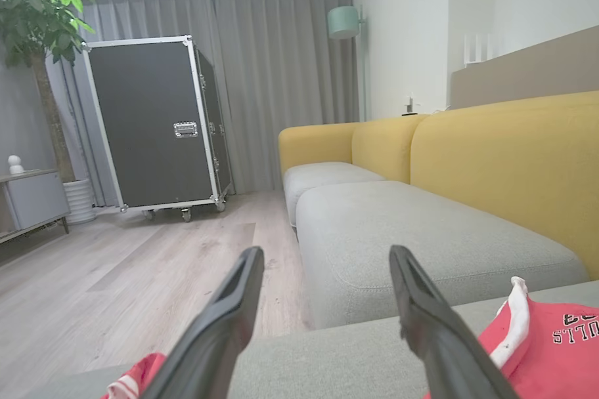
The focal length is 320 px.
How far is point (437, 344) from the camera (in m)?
0.07
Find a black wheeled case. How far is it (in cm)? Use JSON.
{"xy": [154, 125], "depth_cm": 222.0}
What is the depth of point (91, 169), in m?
3.15
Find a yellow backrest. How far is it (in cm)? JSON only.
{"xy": [560, 176], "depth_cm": 76.3}
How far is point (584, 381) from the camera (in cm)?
23.8
